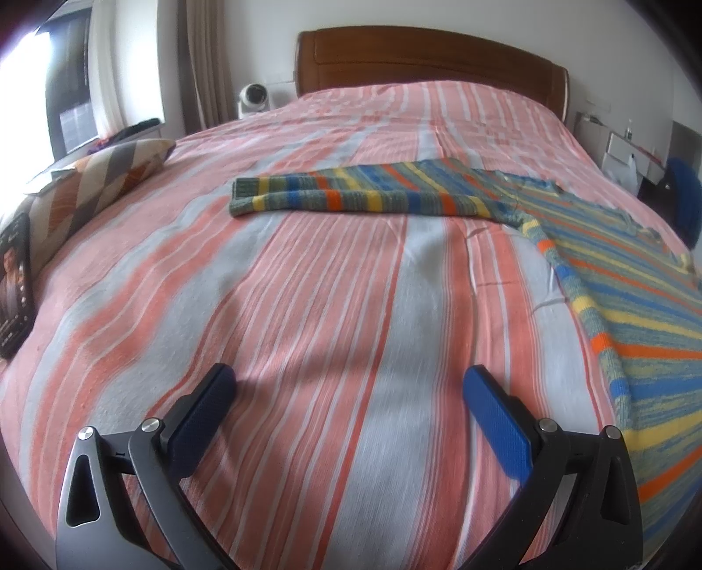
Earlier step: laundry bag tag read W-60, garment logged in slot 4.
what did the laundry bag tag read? The laundry bag tag read W-60.
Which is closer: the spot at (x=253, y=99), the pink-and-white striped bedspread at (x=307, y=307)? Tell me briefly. It looks like the pink-and-white striped bedspread is nearer.
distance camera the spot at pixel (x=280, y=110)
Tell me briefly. Roughly 35.1 in.
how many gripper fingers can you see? There are two gripper fingers in view.
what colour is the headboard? The headboard is brown.
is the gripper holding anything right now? no, nothing held
